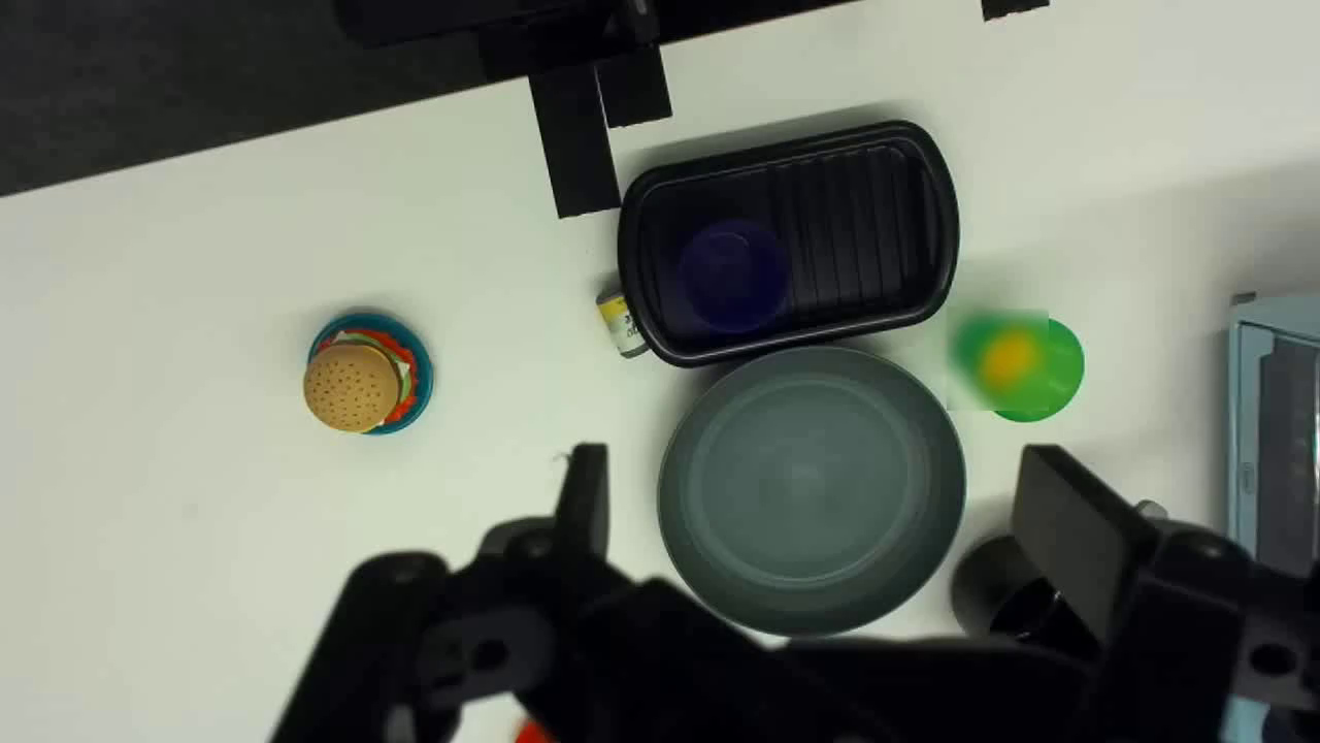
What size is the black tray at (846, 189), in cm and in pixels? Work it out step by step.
Actual size ≈ 26.1 cm
Edge pixels: (620, 276), (957, 212)
Size in pixels = √((957 - 620)² + (276 - 212)²) = 343 px
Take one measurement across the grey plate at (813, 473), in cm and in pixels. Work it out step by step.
Actual size ≈ 25.3 cm
Edge pixels: (659, 490), (964, 490)
Size in pixels = 964 - 659 = 305 px
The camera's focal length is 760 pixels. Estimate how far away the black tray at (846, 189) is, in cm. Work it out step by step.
Depth = focal length × actual size / size in pixels = 760 × 26.1 / 343 = 57.8 cm
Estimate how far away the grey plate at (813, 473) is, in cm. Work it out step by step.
Depth = focal length × actual size / size in pixels = 760 × 25.3 / 305 = 63.0 cm
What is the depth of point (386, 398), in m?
0.572
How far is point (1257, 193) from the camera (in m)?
0.592
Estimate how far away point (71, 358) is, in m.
0.616
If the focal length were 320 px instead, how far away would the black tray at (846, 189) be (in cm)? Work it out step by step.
Depth = focal length × actual size / size in pixels = 320 × 26.1 / 343 = 24.3 cm
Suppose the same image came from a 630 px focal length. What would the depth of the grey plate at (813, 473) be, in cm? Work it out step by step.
Depth = focal length × actual size / size in pixels = 630 × 25.3 / 305 = 52.3 cm
